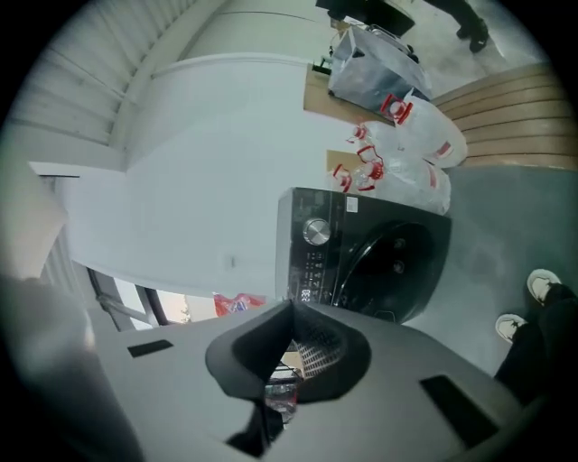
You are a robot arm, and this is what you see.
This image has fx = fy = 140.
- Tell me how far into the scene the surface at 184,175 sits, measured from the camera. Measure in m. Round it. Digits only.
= 0.94
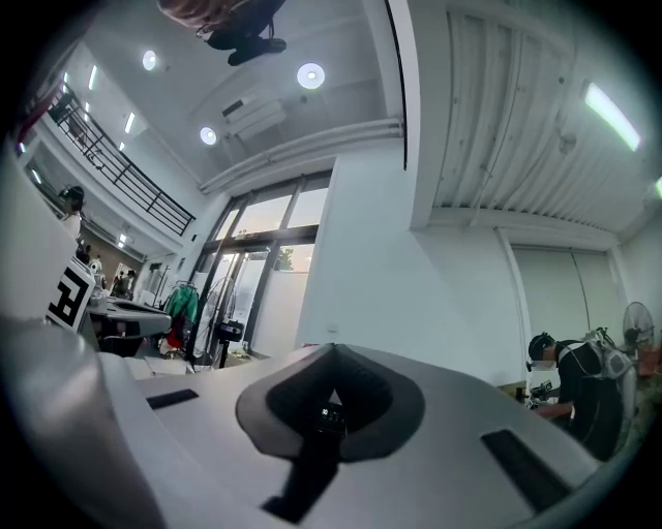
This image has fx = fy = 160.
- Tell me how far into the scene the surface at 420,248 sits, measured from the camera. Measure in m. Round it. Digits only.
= 1.71
